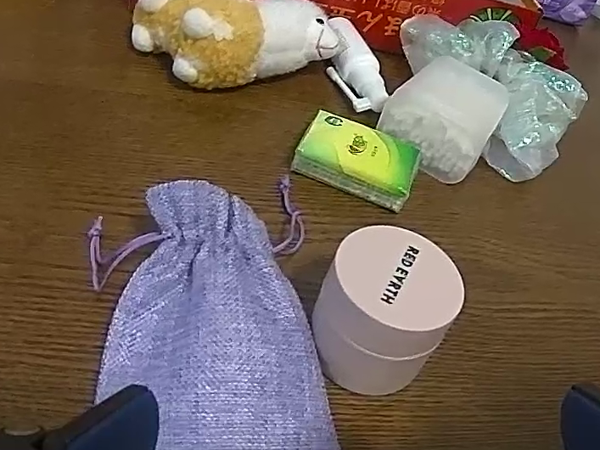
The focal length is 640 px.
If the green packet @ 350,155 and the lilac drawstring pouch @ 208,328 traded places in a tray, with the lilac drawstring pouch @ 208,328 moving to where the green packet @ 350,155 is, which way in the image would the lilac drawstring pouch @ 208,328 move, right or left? Right.
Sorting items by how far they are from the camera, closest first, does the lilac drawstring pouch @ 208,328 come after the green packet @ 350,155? No.
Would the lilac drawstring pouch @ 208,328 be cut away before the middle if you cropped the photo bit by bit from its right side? No.
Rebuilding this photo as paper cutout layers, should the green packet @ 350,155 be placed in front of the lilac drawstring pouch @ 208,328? No.
